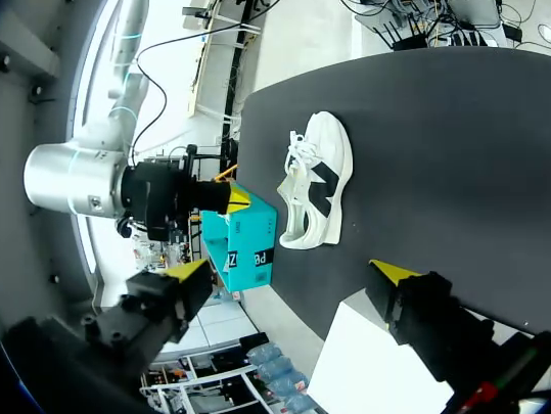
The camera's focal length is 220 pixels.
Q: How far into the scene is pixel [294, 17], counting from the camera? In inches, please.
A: 65 inches
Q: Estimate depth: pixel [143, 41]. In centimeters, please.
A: 211 centimeters
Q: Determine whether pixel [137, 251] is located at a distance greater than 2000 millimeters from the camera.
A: yep
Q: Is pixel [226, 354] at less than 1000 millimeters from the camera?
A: nope
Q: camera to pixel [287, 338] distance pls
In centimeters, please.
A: 219 centimeters
